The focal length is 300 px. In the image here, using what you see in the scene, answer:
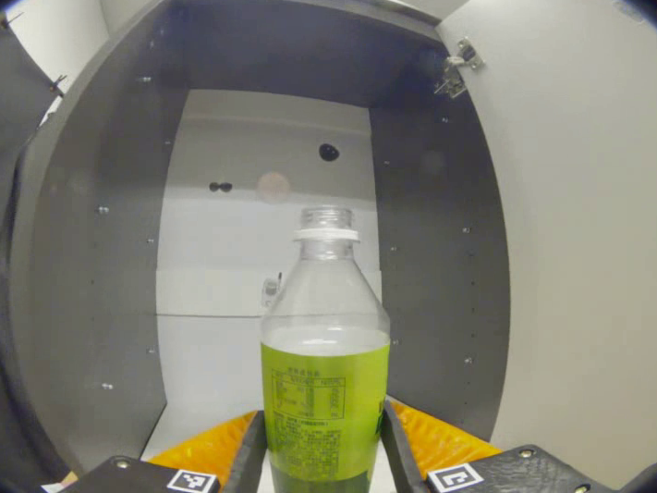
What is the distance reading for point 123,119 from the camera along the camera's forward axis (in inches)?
7.47

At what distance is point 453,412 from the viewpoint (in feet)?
0.877

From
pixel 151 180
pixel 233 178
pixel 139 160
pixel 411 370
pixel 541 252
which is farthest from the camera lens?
pixel 233 178

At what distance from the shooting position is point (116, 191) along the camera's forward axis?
0.210 metres

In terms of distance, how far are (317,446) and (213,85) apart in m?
0.568

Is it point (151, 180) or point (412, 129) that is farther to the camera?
point (412, 129)

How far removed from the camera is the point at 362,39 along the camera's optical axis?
0.305 m

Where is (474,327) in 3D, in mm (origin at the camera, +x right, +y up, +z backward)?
(151, -93, -266)

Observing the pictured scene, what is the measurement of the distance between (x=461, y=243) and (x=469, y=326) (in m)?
0.101

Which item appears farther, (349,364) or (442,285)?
(442,285)

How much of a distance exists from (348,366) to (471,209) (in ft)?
0.820

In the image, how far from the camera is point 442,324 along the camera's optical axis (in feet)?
1.040

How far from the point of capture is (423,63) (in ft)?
1.097

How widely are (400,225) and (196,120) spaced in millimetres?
383

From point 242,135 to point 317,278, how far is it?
41.5 centimetres

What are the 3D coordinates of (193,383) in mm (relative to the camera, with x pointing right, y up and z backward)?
(-188, -220, -344)

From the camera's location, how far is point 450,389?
11.15 inches

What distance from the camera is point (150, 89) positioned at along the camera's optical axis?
23.2 centimetres

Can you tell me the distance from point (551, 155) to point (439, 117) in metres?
0.180

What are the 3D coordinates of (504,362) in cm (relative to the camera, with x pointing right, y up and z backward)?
(16.4, -11.9, -21.8)

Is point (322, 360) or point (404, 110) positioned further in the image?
point (404, 110)

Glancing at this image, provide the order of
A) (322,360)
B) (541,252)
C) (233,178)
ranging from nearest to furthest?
(322,360) → (541,252) → (233,178)

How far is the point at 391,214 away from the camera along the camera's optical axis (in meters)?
0.445
